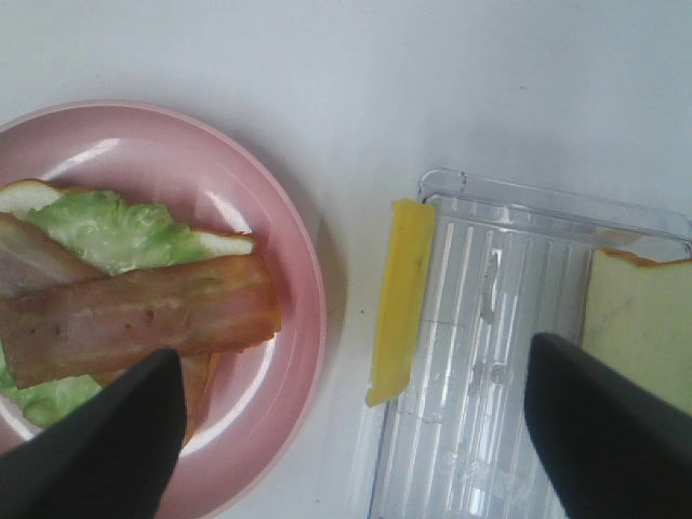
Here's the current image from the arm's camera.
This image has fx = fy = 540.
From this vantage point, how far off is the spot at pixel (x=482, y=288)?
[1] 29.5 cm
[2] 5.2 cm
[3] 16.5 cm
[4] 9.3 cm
[1] 29.5 cm
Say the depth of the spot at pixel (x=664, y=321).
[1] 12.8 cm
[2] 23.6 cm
[2] 23.6 cm
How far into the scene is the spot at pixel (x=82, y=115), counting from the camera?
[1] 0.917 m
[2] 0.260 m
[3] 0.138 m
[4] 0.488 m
[2] 0.260 m
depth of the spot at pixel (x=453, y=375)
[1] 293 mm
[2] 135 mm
[1] 293 mm
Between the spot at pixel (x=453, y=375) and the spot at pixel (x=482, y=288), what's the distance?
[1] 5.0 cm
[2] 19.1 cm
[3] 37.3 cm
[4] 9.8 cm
[1] 5.0 cm
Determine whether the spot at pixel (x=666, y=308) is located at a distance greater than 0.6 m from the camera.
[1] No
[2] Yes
[1] No
